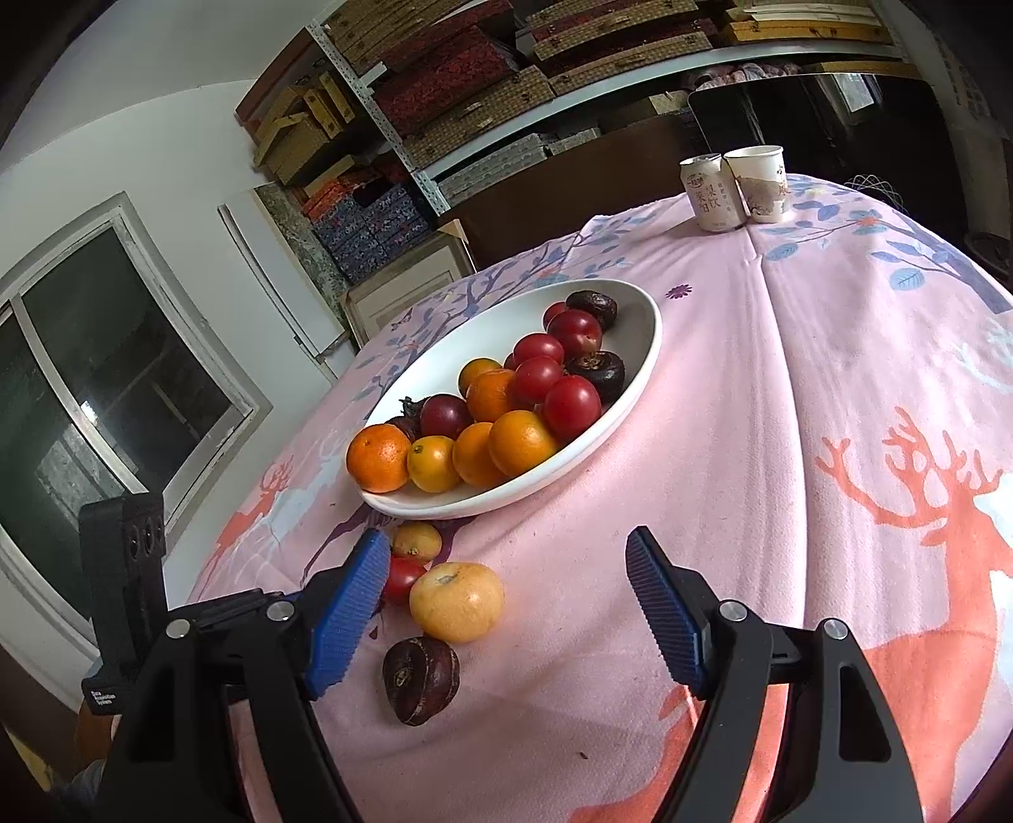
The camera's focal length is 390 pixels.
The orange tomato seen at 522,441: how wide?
Approximately 3.2 centimeters.
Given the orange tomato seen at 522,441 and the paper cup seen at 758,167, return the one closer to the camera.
The orange tomato, by the look of it.
